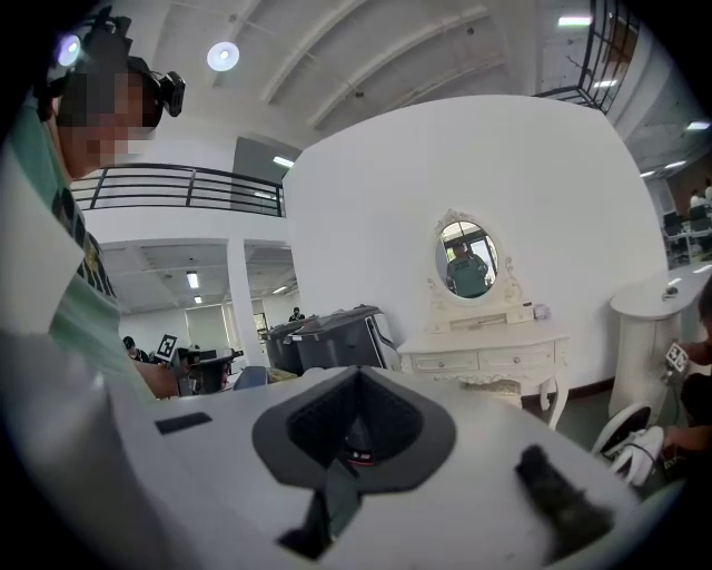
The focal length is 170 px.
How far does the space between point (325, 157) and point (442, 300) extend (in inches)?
90.74

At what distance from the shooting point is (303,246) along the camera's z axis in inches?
94.41

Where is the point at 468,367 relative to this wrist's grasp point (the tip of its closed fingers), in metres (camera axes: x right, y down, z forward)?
(0.614, 0.407, 0.677)

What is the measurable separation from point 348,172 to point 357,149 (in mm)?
283

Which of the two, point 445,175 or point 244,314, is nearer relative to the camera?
point 445,175

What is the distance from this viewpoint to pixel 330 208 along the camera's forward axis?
1.94 metres

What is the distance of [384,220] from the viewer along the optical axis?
149.6cm

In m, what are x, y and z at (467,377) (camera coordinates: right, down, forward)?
(0.611, 0.524, 0.784)

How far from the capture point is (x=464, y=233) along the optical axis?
3.590 feet

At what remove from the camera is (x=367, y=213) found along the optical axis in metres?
1.61

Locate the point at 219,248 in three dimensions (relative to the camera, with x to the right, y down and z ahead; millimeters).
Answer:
(-2244, -586, 2200)

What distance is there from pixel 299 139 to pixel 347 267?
13.296ft

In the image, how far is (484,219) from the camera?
3.193 ft

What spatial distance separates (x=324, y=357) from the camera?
1.02 meters

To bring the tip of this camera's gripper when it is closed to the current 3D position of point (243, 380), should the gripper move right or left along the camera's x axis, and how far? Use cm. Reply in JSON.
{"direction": "left", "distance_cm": 93.2}

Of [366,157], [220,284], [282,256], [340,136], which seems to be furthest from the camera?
[220,284]

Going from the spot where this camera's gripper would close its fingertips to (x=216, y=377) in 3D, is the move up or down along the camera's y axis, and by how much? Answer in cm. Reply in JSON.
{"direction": "down", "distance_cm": 14.9}

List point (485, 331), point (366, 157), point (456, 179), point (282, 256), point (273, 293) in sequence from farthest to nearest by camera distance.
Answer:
point (273, 293) > point (282, 256) > point (366, 157) > point (456, 179) > point (485, 331)

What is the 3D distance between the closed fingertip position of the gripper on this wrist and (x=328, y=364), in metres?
1.02

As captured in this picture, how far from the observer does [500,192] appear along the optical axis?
2.865 feet

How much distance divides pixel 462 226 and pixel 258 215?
2798 millimetres

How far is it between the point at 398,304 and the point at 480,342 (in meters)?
0.77

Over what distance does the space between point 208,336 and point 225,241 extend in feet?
17.53

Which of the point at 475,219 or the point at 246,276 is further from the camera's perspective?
the point at 246,276

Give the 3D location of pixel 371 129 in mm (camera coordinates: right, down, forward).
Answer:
(124, -1740, 1475)

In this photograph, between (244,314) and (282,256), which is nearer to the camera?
(244,314)

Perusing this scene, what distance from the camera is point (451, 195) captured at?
1.10m
